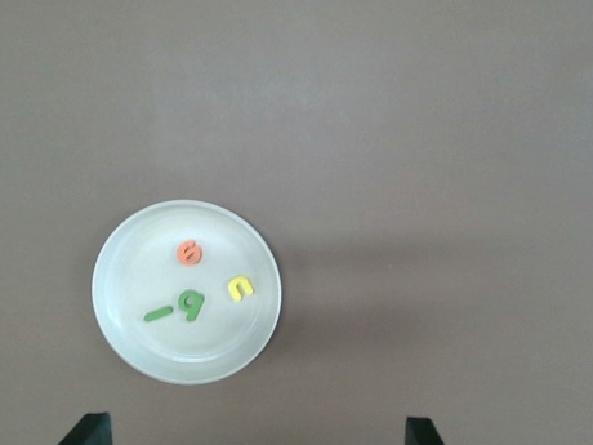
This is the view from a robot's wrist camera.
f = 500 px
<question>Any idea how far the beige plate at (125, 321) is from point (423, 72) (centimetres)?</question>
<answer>around 41.5 centimetres</answer>
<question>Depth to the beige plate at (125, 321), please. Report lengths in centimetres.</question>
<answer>around 53.8 centimetres</answer>
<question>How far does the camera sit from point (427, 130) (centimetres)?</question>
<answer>around 53.5 centimetres</answer>
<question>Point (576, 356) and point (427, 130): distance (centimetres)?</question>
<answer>around 31.3 centimetres</answer>
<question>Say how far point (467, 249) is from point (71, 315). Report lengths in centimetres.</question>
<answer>around 44.5 centimetres</answer>
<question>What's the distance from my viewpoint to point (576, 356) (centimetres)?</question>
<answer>around 56.4 centimetres</answer>
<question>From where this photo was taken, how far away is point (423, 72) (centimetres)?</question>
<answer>around 52.9 centimetres</answer>
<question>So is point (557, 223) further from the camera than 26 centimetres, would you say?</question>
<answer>yes</answer>
